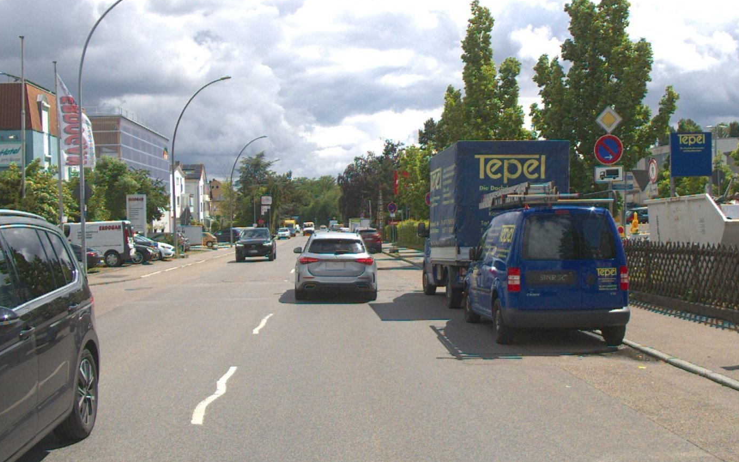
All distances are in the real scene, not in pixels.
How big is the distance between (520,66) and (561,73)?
7.92m

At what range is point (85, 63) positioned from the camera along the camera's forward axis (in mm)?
30363

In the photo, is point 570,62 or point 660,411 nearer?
point 660,411

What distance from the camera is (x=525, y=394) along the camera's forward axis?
8.22 meters

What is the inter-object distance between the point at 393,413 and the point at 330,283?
10.5 metres

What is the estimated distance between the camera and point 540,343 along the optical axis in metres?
11.7

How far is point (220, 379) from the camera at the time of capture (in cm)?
900

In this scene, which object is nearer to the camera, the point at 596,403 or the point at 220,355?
the point at 596,403

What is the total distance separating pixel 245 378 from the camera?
8.98 m

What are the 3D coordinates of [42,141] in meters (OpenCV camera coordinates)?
(-21.64, -5.61, 56.76)

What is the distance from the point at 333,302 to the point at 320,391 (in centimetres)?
1002

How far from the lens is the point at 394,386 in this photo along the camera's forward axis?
8.66 metres

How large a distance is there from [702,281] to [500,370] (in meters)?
8.69

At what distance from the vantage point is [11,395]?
15.3 feet

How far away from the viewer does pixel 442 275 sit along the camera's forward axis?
1869cm

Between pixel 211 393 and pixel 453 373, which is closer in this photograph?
pixel 211 393

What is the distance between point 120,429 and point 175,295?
15139 mm

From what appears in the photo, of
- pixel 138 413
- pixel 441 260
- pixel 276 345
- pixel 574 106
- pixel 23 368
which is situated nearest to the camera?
pixel 23 368

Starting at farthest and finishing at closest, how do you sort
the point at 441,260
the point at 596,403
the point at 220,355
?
the point at 441,260 > the point at 220,355 > the point at 596,403

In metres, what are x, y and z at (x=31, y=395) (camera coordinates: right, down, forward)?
(-2.00, 0.92, 5.06)

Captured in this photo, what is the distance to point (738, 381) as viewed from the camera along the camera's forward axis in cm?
878

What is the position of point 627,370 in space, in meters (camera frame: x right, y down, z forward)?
(2.85, 1.47, 9.66)

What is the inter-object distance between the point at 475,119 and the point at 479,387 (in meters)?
28.9
